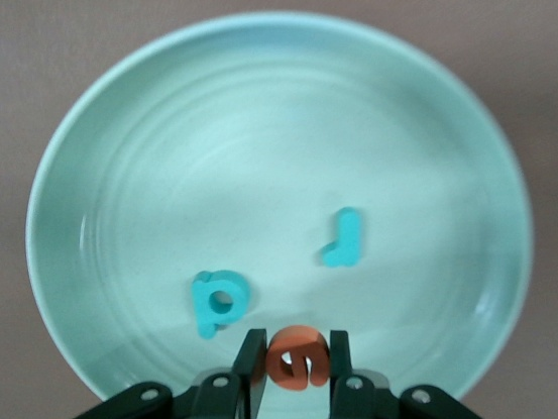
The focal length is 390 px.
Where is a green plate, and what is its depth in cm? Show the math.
Pixel: (102, 108)
Endpoints: (29, 205), (528, 204)
Size in pixels = sqrt((528 - 29)^2 + (205 - 204)^2) = 499 px
Physical size: about 18.7 cm
Distance from the camera = focal length * physical size / size in pixels = 390 * 18.7 / 499 = 14.6 cm
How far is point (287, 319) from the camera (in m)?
0.188
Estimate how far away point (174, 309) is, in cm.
18.3
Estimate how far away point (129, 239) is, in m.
0.170
